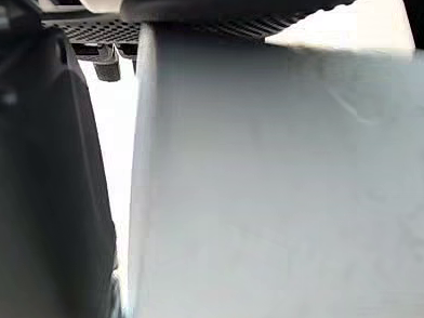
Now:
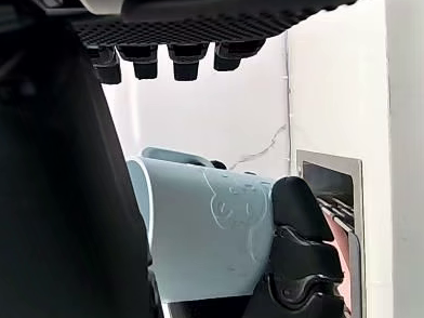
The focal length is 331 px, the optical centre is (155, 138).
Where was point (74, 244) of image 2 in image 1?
on the gripper
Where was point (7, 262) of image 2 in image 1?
on the gripper
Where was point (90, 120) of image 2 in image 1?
on the gripper
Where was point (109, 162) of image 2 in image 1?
on the gripper
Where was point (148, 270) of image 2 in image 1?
on the gripper
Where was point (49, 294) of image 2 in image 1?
on the gripper
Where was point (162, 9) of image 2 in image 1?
on the gripper
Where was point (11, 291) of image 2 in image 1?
on the gripper
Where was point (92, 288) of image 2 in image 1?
on the gripper
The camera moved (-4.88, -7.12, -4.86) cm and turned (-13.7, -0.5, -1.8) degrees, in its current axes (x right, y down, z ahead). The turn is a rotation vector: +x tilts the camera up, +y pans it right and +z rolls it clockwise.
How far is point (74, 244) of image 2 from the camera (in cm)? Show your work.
Same point in image 1: it moves with the camera, so can't triangulate
Depth by eye ≈ 6.4 cm
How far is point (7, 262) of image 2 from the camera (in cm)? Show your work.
Same point in image 1: it moves with the camera, so can't triangulate
Depth by eye ≈ 6.2 cm
